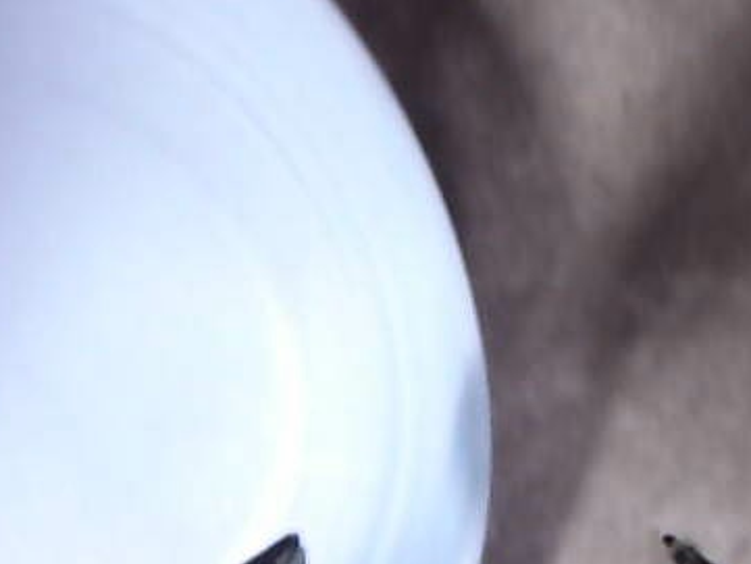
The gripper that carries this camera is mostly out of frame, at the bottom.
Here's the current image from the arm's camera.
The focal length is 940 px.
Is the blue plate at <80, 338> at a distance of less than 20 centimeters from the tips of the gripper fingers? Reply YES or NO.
YES
